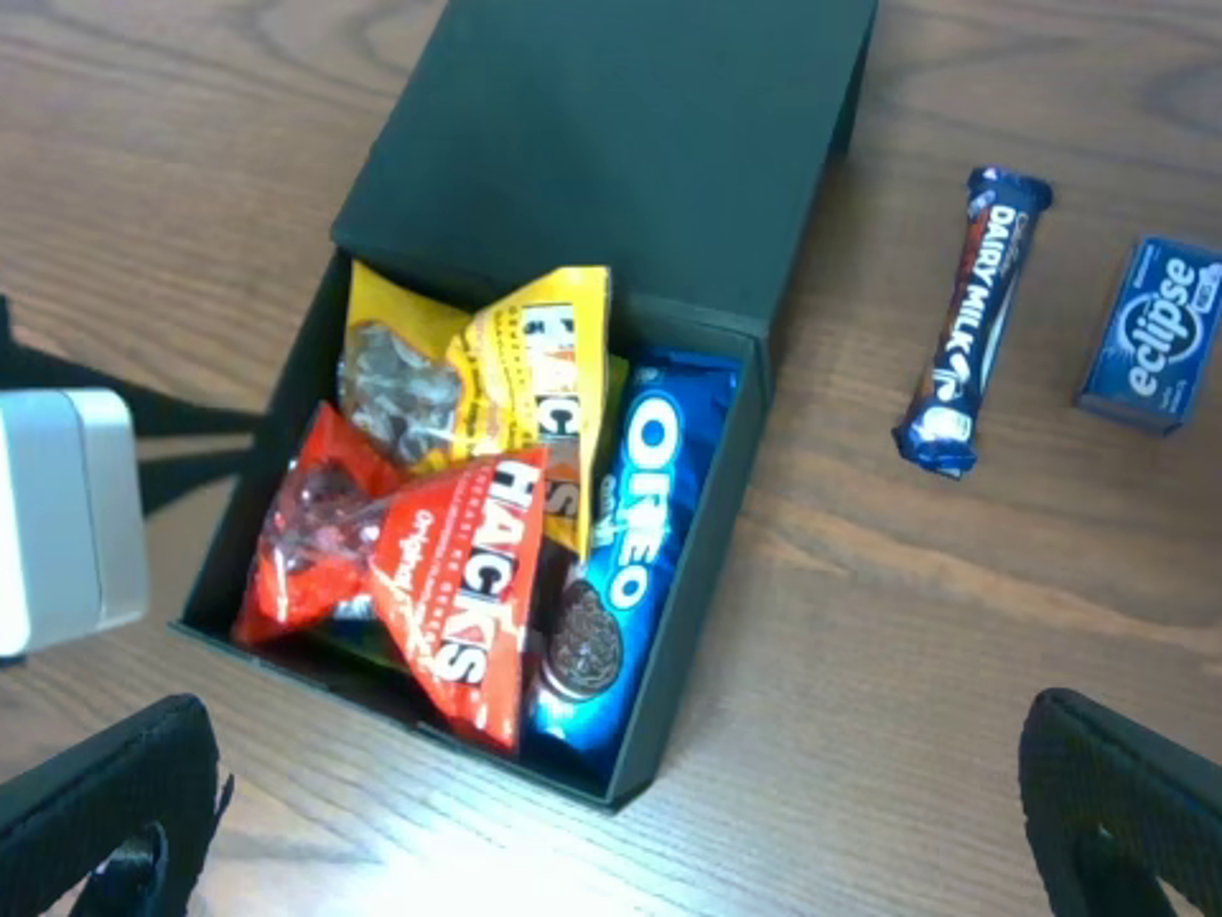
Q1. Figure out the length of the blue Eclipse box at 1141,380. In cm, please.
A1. Roughly 8.0 centimetres at its longest.

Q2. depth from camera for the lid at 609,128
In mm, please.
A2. It's about 354 millimetres away.

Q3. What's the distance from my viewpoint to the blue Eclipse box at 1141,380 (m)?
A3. I'd estimate 0.334 metres.

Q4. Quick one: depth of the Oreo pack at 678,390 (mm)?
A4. Depth: 338 millimetres.

